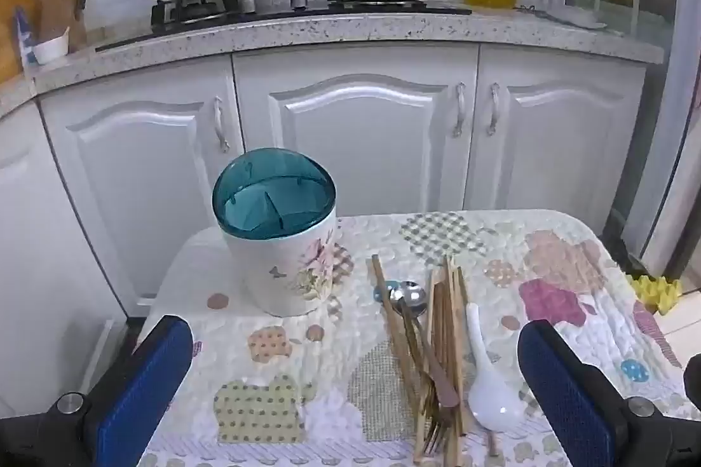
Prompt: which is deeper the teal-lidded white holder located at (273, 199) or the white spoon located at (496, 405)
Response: The teal-lidded white holder.

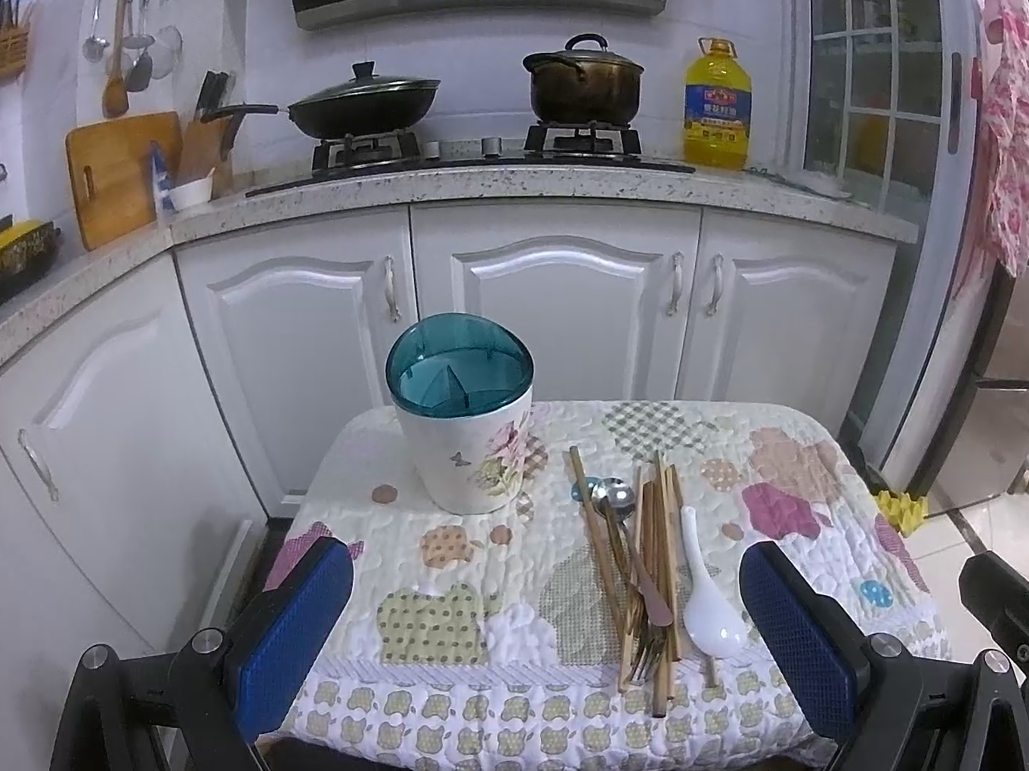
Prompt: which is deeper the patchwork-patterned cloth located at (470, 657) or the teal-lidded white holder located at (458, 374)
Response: The teal-lidded white holder.

